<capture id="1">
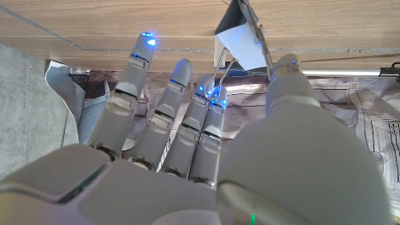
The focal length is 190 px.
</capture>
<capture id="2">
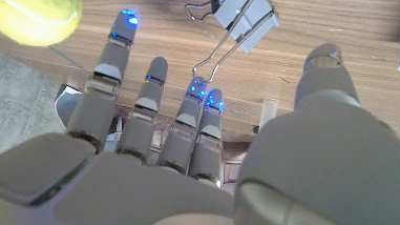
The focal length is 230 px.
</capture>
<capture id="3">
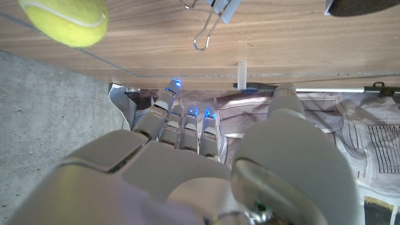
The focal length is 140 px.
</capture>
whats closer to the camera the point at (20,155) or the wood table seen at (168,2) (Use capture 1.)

the wood table seen at (168,2)

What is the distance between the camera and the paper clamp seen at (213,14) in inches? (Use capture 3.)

7.5 in

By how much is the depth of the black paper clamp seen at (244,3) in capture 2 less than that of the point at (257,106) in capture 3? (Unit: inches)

21.9 in

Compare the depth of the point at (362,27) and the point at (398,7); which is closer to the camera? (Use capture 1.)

the point at (398,7)

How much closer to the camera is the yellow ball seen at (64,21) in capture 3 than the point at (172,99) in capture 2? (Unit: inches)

15.9 in

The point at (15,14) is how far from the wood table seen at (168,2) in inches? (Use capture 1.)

11.4 in

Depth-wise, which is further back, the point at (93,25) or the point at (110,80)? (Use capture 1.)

the point at (110,80)

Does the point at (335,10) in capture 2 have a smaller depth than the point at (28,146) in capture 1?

yes

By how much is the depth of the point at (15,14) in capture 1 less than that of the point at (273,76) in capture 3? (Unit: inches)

4.9 in

